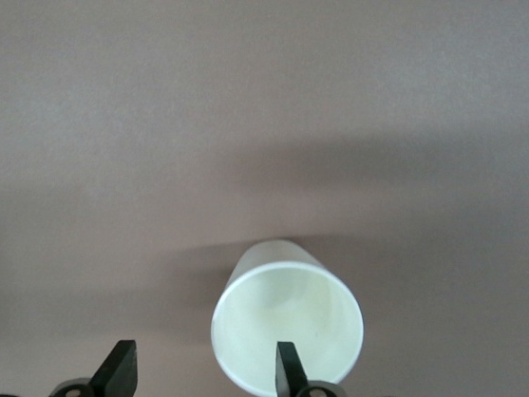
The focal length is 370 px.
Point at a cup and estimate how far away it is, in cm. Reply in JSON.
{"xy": [280, 294], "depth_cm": 26.8}
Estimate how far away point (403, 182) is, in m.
0.248
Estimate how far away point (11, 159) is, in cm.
25.2
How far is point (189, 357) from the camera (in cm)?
28.5
